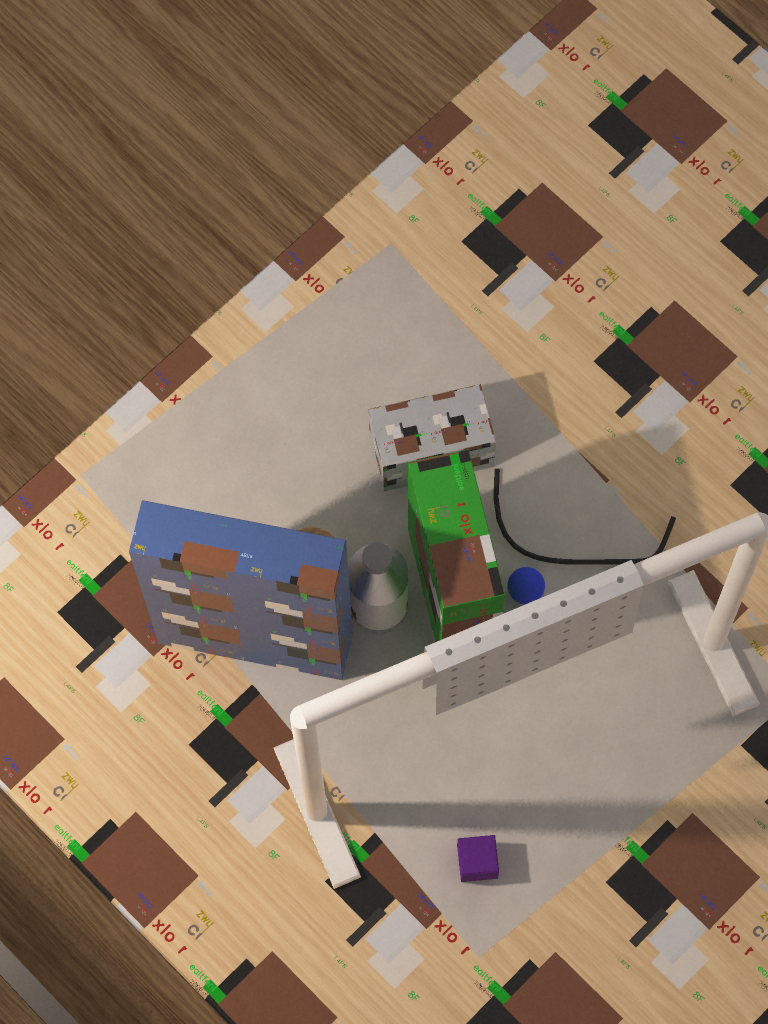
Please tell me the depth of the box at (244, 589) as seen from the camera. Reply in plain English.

Seen from the camera, the box at (244, 589) lies at a depth of 8.3 feet.

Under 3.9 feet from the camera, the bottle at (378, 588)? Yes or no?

No

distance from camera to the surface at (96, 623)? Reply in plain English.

The surface at (96, 623) sits 9.1 feet from the camera.

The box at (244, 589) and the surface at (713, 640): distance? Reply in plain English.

Measured point to point, the box at (244, 589) and the surface at (713, 640) are 1.7 feet apart.

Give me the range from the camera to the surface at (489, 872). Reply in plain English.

The z-distance from the camera to the surface at (489, 872) is 8.7 feet.

